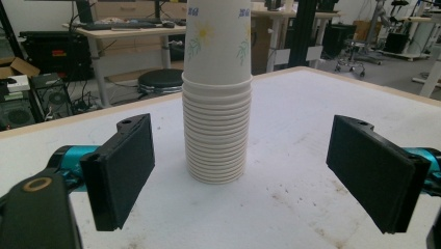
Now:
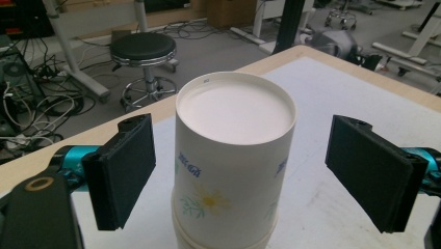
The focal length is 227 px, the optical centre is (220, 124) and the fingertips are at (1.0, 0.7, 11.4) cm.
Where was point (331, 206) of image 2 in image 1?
[313, 145]
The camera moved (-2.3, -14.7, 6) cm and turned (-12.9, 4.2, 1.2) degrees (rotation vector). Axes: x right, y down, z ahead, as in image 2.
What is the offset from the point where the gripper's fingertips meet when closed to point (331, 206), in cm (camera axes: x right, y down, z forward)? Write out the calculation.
In image 1: (313, 145)
Lens distortion: small
Corrected for the turn = (313, 145) rotated by (12.9, -4.2, -1.2) degrees = (294, 92)
Shift in y = 92 − 206 = -114 px
Pixels from centre = 92 − 124 = -32 px
Depth = (focal length × move down − pixels from centre × move ahead) / shift = (227 × (-14.7) − (-32) × 6) / (-114) = (-3336.9 − (-192)) / (-114) = -3144.9 / (-114) = 27.6 cm
Right of the camera ≈ 13.6 cm
Down from the camera ≈ 10.2 cm
From the fingertips = (right, down, depth) − fingertips = (13.6, 10.2, 27.6) − (1.0, 0.7, 11.4) = (12.6, 9.5, 16.2) cm
Would the fingertips close on that exact spot? no
